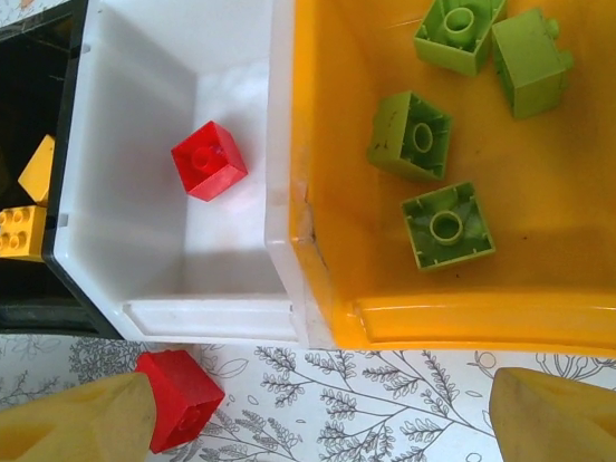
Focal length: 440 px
**Say the depth of the point at (286, 331). Use cm. A rough figure will do. Answer in JSON.**
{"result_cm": 19}

**Need depth of the orange-yellow bin near (481, 320) from the camera. Use cm. A rough figure will do. Answer in JSON.**
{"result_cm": 16}

**In this picture, how far from the camera is the white bin near (145, 47)? Use cm. A rough figure will do. Answer in JSON.**
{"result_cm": 25}

**What distance is there between the white bin near (145, 47) and the loose red brick near (180, 396)? Use cm. A rough figure will do. Answer in JSON.**
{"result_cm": 19}

**Please report the distance between the lens and the loose red brick near (180, 396). Use cm. A rough figure will do. Answer in JSON.**
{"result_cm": 22}

**40 cm — is the point at (435, 118) closer than that to the camera? Answer in JSON.**
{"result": true}

